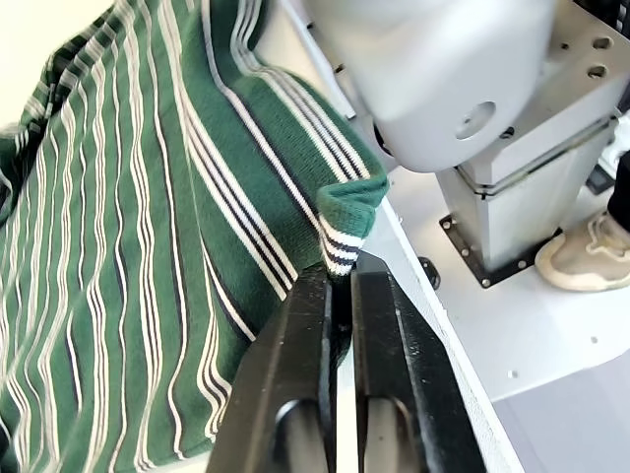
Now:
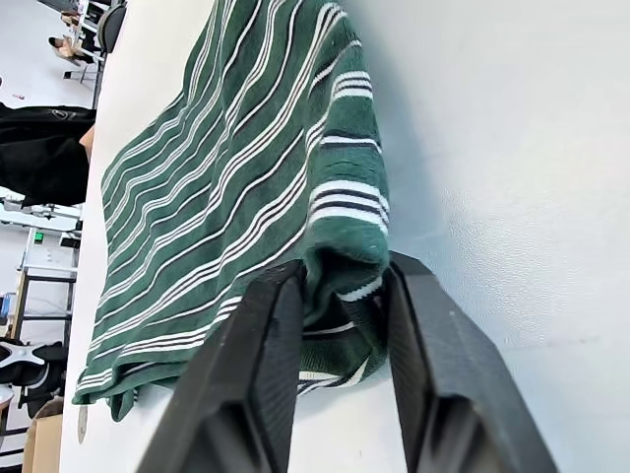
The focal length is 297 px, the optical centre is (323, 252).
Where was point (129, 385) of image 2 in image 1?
out of view
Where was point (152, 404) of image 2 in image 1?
out of view
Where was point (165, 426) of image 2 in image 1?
on the gripper
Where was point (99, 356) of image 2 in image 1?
out of view
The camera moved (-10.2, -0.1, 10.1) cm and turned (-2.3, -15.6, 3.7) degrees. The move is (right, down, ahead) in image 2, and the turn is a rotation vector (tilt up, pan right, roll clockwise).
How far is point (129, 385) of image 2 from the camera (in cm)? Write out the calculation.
In image 1: out of view, so can't triangulate
Depth ≈ 22.4 cm
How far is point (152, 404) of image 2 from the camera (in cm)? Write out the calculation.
In image 1: out of view, so can't triangulate
Depth ≈ 24.0 cm
